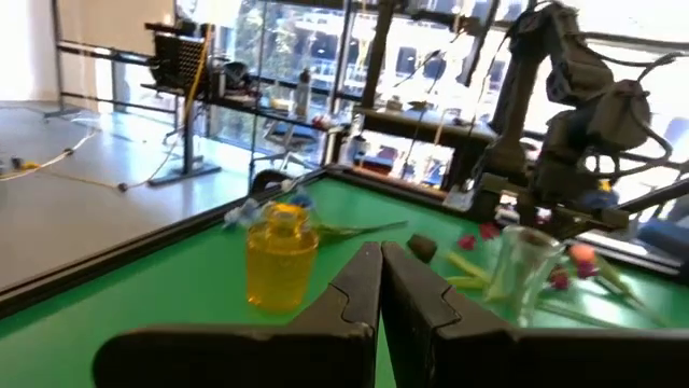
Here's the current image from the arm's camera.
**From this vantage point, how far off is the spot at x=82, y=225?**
1.98 meters

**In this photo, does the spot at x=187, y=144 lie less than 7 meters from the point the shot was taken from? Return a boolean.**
true

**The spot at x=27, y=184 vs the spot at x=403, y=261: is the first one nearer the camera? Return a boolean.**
false

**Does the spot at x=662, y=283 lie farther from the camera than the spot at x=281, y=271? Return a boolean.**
true

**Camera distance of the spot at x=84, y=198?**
2.29 meters

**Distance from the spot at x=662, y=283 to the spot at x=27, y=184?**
3.22 meters

